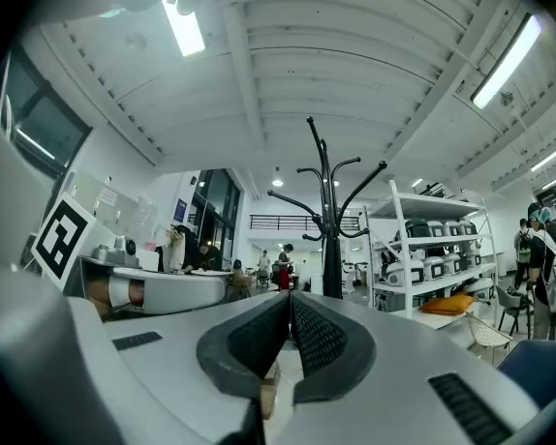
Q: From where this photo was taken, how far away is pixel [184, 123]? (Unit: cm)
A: 157.6 centimetres, roughly.
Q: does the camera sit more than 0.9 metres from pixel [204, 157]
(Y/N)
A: Y
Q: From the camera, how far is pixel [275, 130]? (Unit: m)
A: Depth: 1.726 metres.
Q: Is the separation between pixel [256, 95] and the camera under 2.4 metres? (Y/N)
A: Y
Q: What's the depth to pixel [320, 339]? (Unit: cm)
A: About 7.0 centimetres from the camera.
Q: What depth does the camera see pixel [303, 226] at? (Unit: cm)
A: 515.5 centimetres, roughly.
